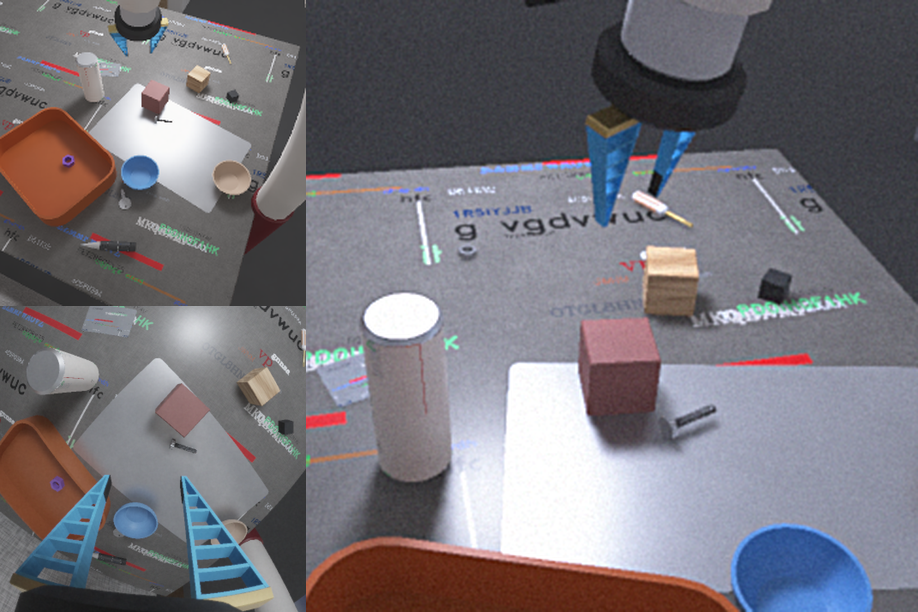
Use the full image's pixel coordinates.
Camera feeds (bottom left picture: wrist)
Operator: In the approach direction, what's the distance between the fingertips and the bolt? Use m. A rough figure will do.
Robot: 0.18 metres
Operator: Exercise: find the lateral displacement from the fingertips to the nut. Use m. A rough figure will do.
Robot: left 0.21 metres
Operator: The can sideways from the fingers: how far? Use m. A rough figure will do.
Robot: left 0.09 metres
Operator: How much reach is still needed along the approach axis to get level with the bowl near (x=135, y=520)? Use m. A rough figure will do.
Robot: 0.15 metres
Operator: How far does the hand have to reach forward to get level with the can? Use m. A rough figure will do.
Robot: 0.09 metres
